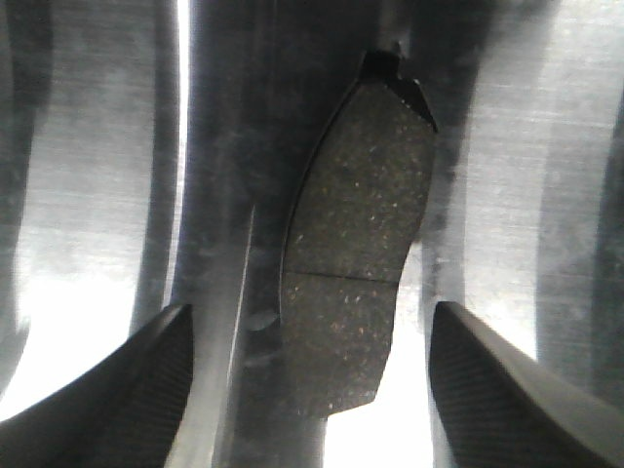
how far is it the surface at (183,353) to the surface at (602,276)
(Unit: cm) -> 12.3 centimeters
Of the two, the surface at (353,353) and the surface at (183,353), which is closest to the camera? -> The surface at (183,353)
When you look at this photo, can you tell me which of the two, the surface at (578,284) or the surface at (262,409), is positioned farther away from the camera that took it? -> The surface at (262,409)
